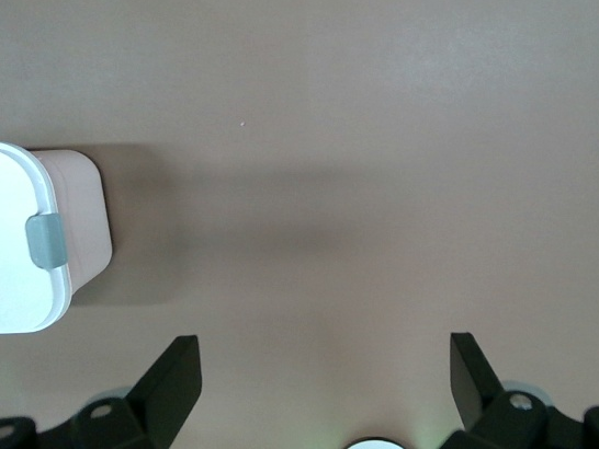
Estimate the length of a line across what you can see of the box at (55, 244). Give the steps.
Physical span ≈ 22.6 cm
Opposite edges: (55, 150), (55, 321)
Span in the image = 321 - 150 = 171 px
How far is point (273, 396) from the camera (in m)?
0.701
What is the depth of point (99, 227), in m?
0.614
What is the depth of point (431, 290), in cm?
64.7
